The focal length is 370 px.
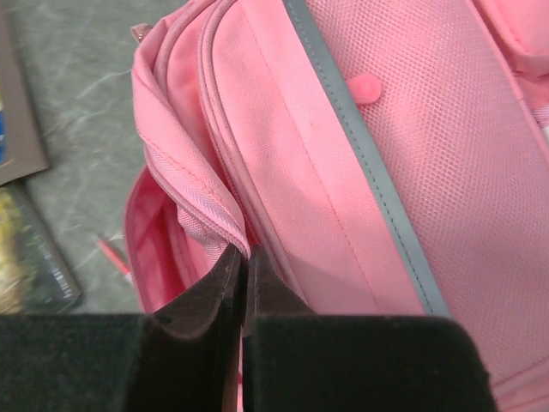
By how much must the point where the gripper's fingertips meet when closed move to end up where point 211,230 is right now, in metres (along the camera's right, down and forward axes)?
(-0.015, -0.008, 0.001)

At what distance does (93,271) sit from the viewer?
0.357 meters

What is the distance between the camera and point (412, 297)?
0.522 ft

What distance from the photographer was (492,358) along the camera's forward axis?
0.164 m

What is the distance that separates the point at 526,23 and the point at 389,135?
0.307ft

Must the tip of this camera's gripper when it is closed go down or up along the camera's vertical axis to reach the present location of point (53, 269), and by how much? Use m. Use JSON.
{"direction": "down", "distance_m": 0.043}

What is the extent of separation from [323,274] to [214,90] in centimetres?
9.5

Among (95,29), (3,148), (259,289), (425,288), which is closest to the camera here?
(259,289)

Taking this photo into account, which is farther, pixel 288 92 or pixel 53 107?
pixel 53 107

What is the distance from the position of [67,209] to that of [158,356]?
1.247ft

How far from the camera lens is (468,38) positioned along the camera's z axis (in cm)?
16.9

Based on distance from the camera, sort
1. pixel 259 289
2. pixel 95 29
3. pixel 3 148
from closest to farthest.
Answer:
pixel 259 289
pixel 3 148
pixel 95 29

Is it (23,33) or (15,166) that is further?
(23,33)

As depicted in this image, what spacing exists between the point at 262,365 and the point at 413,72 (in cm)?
16.6

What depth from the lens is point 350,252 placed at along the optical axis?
0.538ft

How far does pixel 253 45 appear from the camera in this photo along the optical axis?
0.572 ft

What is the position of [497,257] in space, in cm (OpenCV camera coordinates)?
(9.7, 2.2, 16.3)

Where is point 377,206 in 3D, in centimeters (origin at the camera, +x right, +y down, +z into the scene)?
(4.4, 0.0, 16.1)

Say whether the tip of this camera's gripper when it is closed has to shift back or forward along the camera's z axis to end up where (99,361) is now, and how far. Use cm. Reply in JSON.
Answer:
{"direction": "back", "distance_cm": 11.9}

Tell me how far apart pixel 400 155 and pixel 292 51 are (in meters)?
0.068

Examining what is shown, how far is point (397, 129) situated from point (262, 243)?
0.078 metres

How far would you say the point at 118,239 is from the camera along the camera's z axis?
35.2 cm

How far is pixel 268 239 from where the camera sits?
162 millimetres

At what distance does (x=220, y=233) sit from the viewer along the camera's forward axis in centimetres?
14.6

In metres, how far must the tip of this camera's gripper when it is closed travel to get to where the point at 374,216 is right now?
0.056

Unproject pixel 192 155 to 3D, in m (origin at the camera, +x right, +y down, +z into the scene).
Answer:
(-0.033, -0.020, 0.150)

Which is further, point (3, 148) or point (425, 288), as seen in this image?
point (3, 148)
